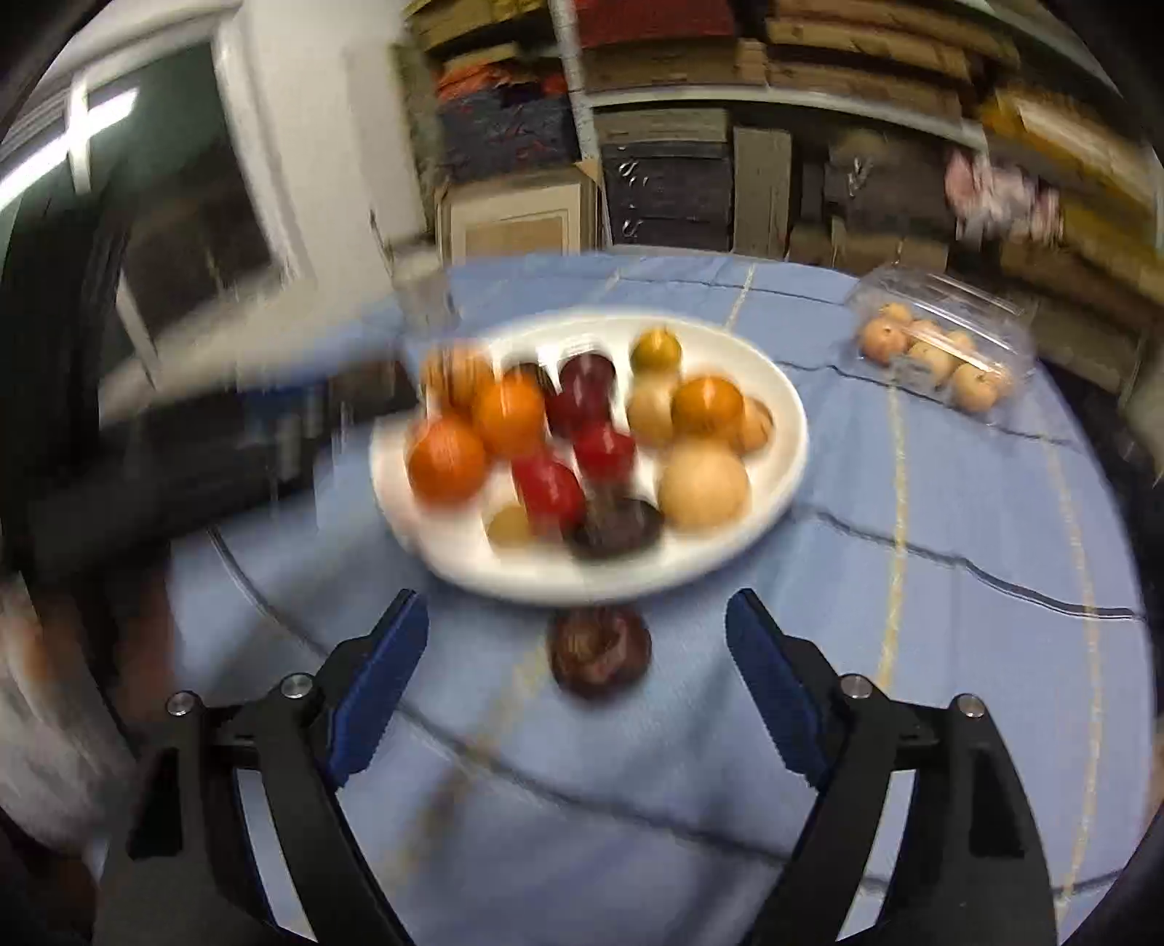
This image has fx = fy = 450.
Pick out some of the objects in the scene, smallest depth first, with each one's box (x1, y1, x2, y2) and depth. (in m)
red fruit: [513, 455, 586, 533]; 0.190 m
dark purple fruit: [565, 496, 663, 560]; 0.191 m
round beige fruit: [657, 440, 750, 532]; 0.196 m
orange fruit: [671, 375, 744, 437]; 0.202 m
white oval plate: [370, 309, 808, 605]; 0.223 m
orange fruit: [407, 416, 488, 506]; 0.226 m
red fruit: [573, 423, 636, 483]; 0.226 m
round beige fruit: [728, 397, 774, 456]; 0.227 m
orange fruit: [473, 375, 546, 458]; 0.241 m
round beige fruit: [626, 374, 679, 448]; 0.241 m
red fruit: [546, 379, 610, 439]; 0.251 m
round beige fruit: [908, 341, 957, 386]; 0.256 m
round beige fruit: [879, 303, 914, 325]; 0.280 m
round beige fruit: [859, 317, 909, 365]; 0.295 m
black drawer box: [611, 210, 730, 252]; 1.232 m

